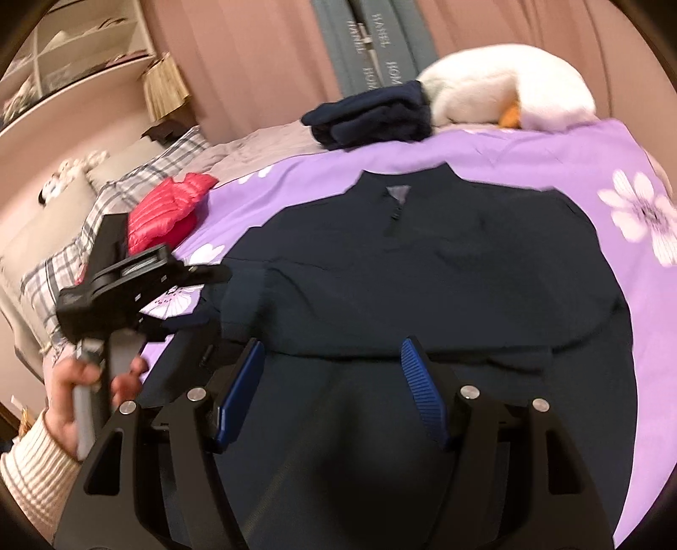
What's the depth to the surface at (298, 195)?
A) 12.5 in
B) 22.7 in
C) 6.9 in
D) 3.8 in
B)
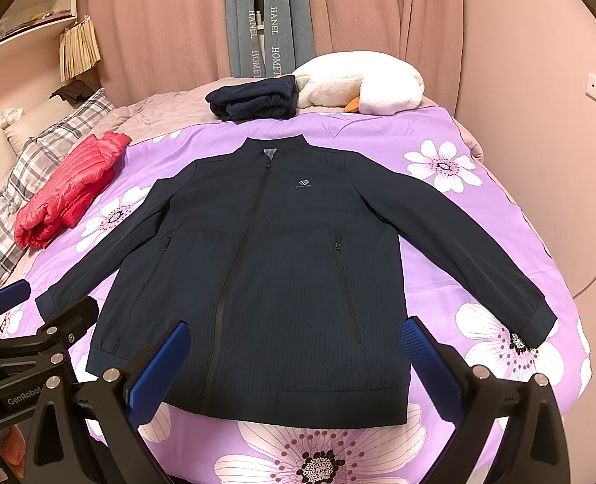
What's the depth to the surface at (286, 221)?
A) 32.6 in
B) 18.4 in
B)
